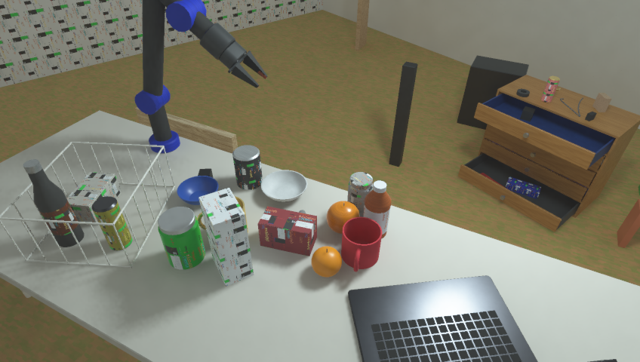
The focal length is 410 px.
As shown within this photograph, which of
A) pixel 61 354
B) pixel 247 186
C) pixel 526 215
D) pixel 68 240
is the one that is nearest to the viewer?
pixel 68 240

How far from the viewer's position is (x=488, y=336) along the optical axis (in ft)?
2.671

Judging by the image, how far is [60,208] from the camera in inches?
37.07

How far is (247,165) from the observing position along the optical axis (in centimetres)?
111.6

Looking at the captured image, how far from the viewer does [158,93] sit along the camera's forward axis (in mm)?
1208

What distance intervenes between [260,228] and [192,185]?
0.308 m

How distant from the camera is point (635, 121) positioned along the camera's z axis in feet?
6.824

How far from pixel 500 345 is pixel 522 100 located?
1821 mm

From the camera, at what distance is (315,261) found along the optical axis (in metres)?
0.912

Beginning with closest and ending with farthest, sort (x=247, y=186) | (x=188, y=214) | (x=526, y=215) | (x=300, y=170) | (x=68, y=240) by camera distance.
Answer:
(x=188, y=214)
(x=68, y=240)
(x=247, y=186)
(x=526, y=215)
(x=300, y=170)

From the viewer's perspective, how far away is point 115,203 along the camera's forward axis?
3.062 feet

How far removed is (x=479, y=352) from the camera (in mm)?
787

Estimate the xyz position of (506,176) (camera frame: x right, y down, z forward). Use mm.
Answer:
(1156, -30, 2569)

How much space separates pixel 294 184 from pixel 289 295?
1.223 feet

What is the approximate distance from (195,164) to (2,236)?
1.673 feet

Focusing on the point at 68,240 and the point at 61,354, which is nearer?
the point at 68,240

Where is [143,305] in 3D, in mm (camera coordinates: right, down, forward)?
(-375, 265, 877)

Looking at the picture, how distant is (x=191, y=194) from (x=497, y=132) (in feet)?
6.392

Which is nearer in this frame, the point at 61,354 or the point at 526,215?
the point at 61,354

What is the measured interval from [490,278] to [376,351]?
0.325 meters

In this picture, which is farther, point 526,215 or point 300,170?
point 300,170

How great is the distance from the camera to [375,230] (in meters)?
0.975

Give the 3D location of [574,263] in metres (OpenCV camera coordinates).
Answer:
(1.260, 0.409, 2.045)
